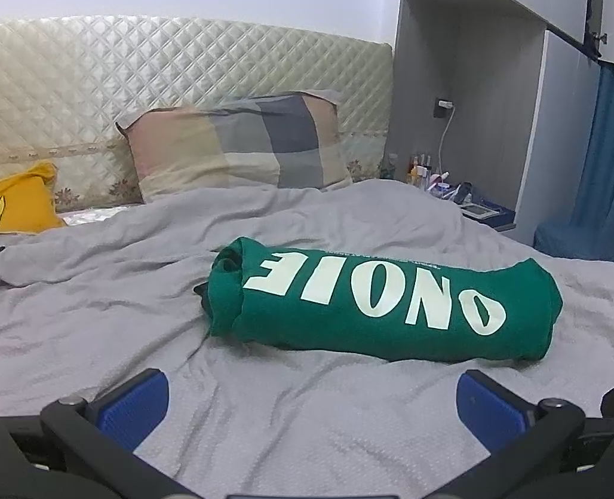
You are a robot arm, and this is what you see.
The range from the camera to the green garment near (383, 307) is 575 millimeters.
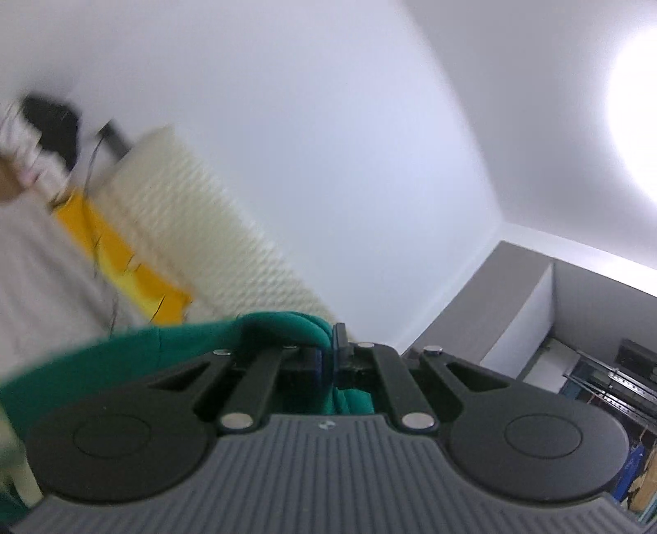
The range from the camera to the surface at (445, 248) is 2013 millimeters.
